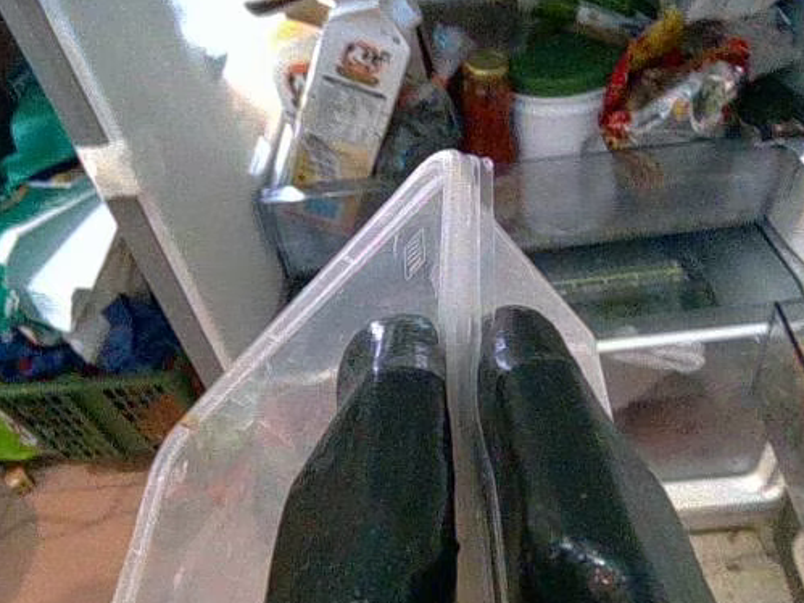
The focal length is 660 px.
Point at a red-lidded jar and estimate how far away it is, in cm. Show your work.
Position in the image: (489, 102)
Endpoints: (461, 107), (511, 105)
Apparent span = √((511 − 461)² + (107 − 105)²) = 50 px
Physical span ≈ 4.1 cm
Distance from the camera = focal length × physical span ÷ apparent span = 660 × 4.1 ÷ 50 = 54.1 cm
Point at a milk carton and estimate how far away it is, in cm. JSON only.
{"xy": [343, 89], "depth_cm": 51.6}
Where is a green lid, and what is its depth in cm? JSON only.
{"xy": [558, 66], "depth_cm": 53.0}
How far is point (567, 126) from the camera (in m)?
0.545
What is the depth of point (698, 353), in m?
0.547
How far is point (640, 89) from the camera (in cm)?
52.5
